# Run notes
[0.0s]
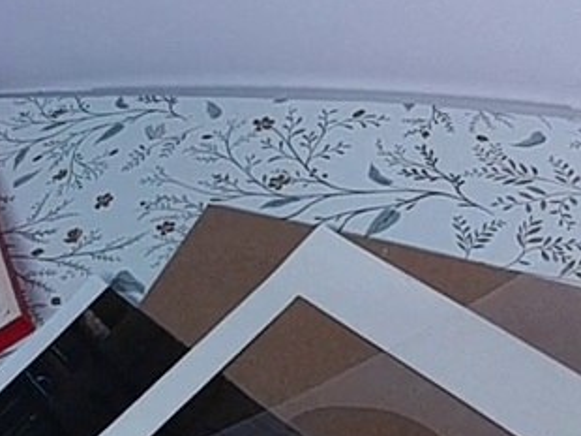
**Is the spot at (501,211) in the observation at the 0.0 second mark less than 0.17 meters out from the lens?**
no

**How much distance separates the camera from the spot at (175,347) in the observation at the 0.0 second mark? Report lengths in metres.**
0.383 meters

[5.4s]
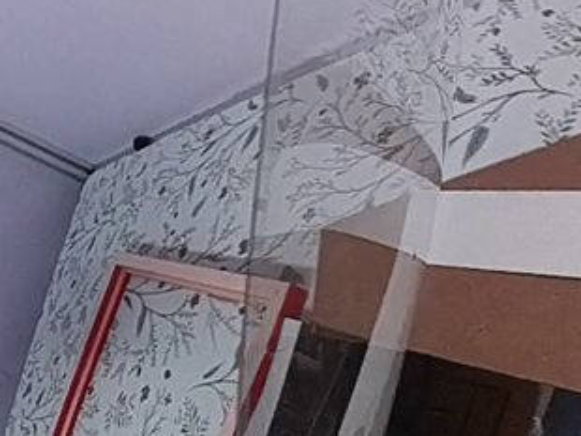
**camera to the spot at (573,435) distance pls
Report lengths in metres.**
0.281 meters

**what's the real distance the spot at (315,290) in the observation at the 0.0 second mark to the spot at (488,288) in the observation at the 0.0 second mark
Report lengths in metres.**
0.106 meters

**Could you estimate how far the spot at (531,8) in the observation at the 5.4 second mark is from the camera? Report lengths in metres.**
0.422 meters

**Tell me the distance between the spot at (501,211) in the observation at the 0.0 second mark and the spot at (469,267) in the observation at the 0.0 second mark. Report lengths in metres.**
0.055 meters

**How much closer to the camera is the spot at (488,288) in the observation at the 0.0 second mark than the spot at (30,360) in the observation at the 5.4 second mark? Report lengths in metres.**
0.509 meters

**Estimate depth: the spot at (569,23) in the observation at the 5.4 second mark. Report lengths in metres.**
0.390 meters

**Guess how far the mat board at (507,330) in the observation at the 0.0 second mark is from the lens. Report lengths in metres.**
0.346 meters

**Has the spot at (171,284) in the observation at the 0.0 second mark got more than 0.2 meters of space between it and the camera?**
yes

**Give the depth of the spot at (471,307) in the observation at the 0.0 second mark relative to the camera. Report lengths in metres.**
0.361 meters

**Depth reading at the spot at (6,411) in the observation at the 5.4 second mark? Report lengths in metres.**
0.900 meters

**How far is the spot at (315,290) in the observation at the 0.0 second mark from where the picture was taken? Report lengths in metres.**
0.392 meters

